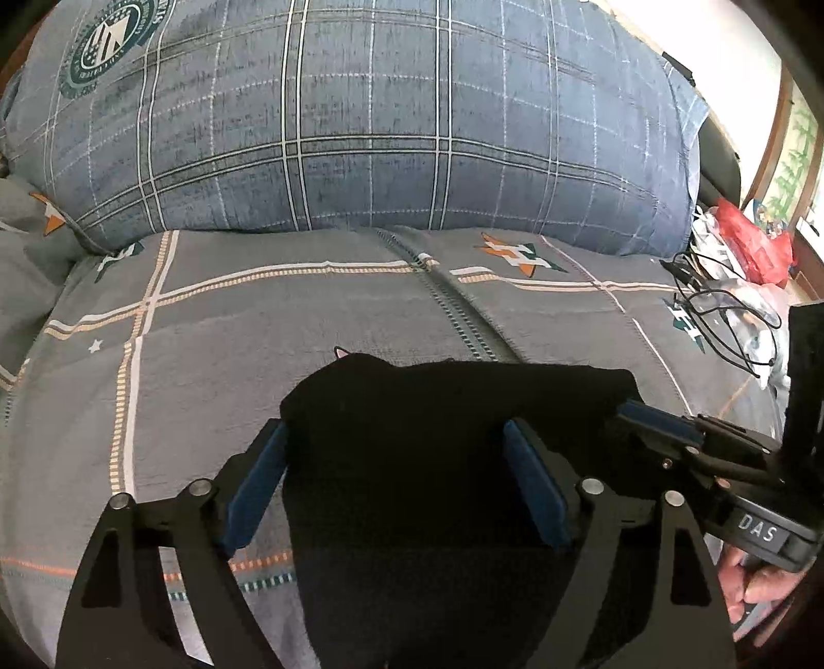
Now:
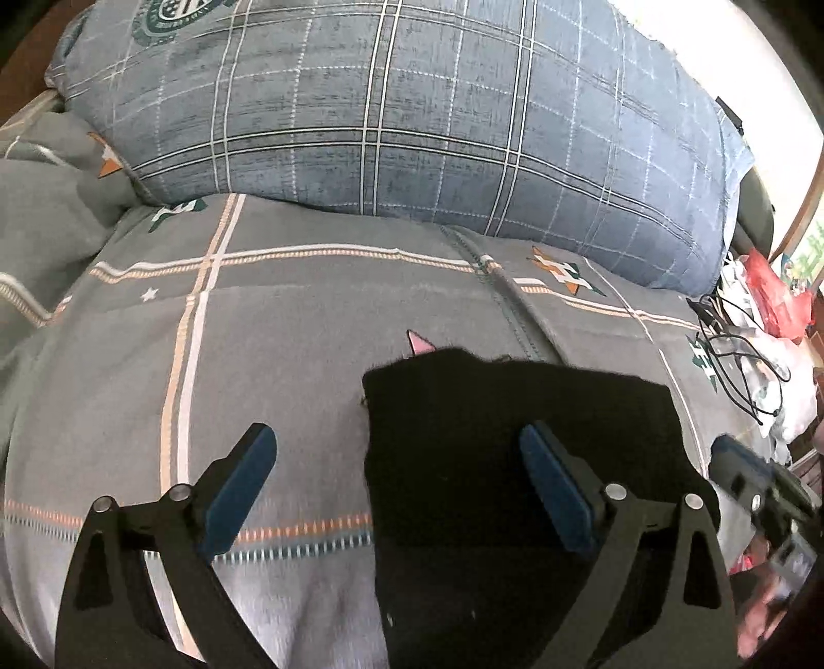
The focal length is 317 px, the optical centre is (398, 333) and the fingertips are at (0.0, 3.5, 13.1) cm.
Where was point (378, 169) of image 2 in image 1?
[304, 181]
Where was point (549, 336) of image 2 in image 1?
[494, 326]
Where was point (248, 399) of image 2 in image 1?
[184, 437]
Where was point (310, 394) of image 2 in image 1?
[242, 425]
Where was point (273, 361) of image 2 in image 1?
[206, 396]
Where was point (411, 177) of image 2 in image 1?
[339, 183]
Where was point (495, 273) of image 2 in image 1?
[433, 269]
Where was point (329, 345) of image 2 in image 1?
[261, 371]
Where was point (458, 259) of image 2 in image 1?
[394, 260]
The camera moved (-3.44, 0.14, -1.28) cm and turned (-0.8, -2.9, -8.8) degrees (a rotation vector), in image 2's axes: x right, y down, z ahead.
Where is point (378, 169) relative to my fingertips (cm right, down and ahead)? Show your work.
Same point in image 1: (304, 181)
Lens distortion: too large to triangulate
Estimated depth ≈ 29.2 cm
Right of the camera ≈ -2.1 cm
Down from the camera ≈ -16.8 cm
Offset = (right, down, depth) - fingertips = (-2.1, -16.8, 29.2) - (0.0, 3.5, 13.1) = (-2.1, -20.3, 16.1) cm
Between the fingers? no
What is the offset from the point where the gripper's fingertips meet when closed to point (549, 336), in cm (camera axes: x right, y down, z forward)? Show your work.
Same point in image 1: (494, 326)
Lens distortion: too large to triangulate
Estimated depth ≈ 21.4 cm
Right of the camera ≈ 11.1 cm
Down from the camera ≈ 0.2 cm
Offset = (right, down, depth) - fingertips = (11.1, 0.2, 21.4) - (0.0, 3.5, 13.1) = (11.1, -3.3, 8.3) cm
Between the fingers? no
